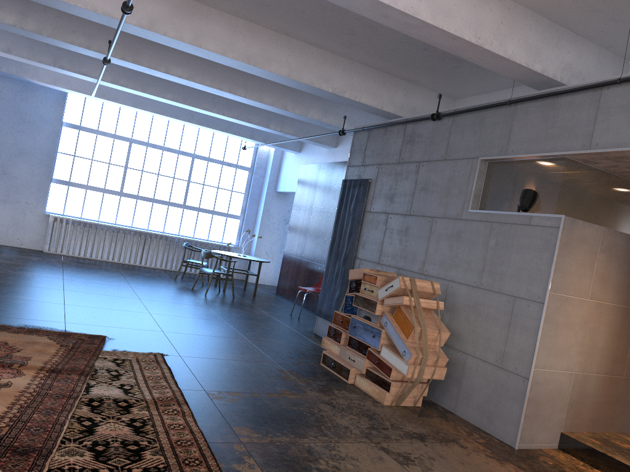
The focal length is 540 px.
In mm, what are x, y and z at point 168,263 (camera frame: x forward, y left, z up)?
(13539, 4223, -400)

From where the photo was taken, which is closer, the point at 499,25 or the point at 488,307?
the point at 499,25

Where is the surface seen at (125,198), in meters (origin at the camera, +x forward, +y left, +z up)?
(13.27, 5.17, 1.20)

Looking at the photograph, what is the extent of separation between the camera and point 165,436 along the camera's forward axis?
12.0ft

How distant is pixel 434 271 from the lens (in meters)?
6.33

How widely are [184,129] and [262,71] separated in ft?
24.3

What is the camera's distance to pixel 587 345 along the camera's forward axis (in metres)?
5.19

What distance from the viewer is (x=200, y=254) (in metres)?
13.9

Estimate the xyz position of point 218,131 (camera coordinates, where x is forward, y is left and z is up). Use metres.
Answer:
(12.58, 2.78, 2.68)

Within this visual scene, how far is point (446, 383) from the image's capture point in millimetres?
5835

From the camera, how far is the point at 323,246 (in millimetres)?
11293

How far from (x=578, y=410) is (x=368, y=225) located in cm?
372

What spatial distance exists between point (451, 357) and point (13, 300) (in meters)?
5.42

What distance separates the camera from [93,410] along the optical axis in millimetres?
3866

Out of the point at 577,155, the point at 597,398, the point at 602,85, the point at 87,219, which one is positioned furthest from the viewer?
the point at 87,219

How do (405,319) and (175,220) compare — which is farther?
(175,220)

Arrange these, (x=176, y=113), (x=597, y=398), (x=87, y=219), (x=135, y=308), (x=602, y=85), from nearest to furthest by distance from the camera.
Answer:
1. (x=602, y=85)
2. (x=597, y=398)
3. (x=135, y=308)
4. (x=176, y=113)
5. (x=87, y=219)

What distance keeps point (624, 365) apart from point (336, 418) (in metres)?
3.00

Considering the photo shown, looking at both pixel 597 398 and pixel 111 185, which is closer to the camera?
pixel 597 398

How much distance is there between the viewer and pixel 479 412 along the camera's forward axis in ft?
17.6

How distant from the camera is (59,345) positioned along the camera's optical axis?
5206 mm

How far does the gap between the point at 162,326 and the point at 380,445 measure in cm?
386

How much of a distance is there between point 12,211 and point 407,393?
10.6 m
